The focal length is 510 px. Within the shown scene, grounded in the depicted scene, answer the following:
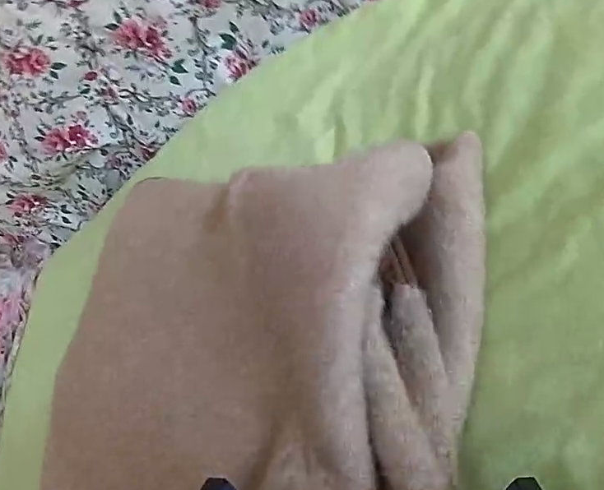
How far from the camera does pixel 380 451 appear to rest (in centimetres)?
12.5

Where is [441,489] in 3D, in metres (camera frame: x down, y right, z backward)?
(0.063, 0.036, -0.116)

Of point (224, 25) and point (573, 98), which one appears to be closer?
point (573, 98)

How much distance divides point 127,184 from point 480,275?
43.1 cm

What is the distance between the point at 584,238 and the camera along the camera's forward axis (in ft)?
0.478

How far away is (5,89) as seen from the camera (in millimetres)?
436

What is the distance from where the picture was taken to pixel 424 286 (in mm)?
165

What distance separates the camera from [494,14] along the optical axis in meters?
0.237

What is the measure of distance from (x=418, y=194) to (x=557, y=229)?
1.94 inches

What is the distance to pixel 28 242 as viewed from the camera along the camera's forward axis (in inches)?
26.72

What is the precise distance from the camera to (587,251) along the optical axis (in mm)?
143

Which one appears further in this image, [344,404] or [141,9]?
[141,9]

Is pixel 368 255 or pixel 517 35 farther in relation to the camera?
pixel 517 35

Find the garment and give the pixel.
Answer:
(226, 390)

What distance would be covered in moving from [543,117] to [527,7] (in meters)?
0.083

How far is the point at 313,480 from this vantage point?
12.2cm

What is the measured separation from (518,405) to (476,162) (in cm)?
10.0

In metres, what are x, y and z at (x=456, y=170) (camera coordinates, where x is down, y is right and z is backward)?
(-0.030, 0.058, -0.187)
